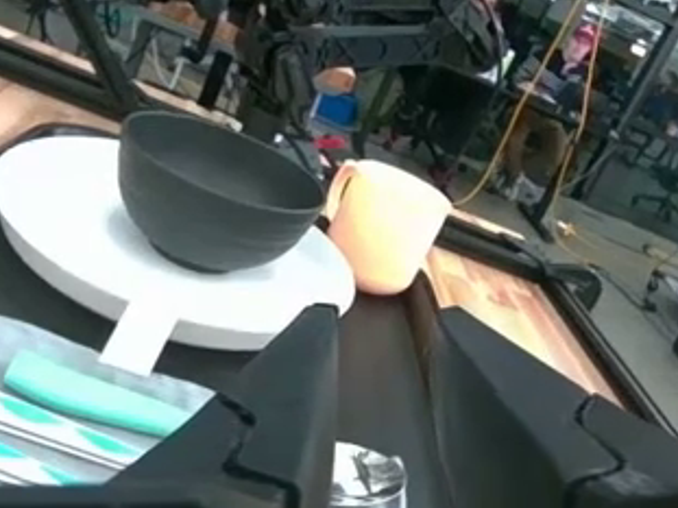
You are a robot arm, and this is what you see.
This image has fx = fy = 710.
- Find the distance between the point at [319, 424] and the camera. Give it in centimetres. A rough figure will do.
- Estimated at 8 cm.
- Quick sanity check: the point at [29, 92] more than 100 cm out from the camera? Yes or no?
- No
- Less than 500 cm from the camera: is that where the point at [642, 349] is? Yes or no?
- Yes
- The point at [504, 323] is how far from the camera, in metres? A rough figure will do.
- Roughly 0.67 m.
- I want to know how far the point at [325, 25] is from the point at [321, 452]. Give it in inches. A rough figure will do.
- 27 in or so.
